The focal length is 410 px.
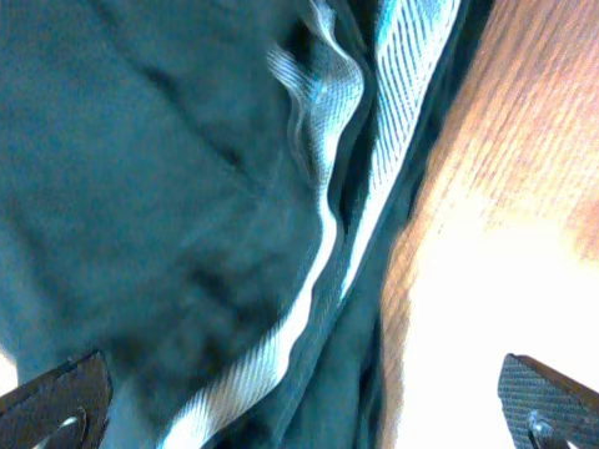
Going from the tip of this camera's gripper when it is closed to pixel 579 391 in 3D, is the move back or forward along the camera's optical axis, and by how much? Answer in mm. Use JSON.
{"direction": "back", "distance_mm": 25}

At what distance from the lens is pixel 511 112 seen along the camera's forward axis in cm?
11.6

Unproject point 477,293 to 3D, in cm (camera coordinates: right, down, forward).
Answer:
(5.7, 2.2, 12.8)

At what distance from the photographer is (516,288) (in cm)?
12.2

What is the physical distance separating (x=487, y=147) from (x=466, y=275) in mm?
41

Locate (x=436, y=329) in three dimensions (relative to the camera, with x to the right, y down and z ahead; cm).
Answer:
(4.7, 3.6, 13.8)

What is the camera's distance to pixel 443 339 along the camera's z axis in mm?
137

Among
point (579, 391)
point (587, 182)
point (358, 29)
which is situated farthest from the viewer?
point (358, 29)

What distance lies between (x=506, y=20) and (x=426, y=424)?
0.447 ft

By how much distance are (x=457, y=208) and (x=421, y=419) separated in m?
0.079

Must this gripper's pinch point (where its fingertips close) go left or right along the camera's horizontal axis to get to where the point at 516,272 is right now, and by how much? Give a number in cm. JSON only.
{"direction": "right", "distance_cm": 6.3}

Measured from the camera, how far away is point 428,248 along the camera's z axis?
0.136 metres

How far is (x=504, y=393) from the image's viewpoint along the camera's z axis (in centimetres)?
9.2

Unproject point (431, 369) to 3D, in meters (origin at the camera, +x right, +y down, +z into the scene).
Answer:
(0.047, 0.051, 0.142)

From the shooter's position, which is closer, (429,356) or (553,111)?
(553,111)

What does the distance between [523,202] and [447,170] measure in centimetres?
2.5

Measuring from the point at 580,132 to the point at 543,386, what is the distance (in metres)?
0.070

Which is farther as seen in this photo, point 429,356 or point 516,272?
point 429,356

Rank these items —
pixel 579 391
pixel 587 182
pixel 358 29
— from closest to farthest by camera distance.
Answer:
1. pixel 579 391
2. pixel 587 182
3. pixel 358 29

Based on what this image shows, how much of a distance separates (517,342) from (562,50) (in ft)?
0.282

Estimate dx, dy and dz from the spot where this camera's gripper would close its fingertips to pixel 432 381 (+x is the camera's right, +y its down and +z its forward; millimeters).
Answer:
(44, 21, 47)

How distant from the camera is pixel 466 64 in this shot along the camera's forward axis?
0.121 m

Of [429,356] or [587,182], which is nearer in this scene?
[587,182]

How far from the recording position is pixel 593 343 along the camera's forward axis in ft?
0.367

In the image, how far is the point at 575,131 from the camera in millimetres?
107

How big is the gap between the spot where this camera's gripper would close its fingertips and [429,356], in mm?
64

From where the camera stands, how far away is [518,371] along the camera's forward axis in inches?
3.40
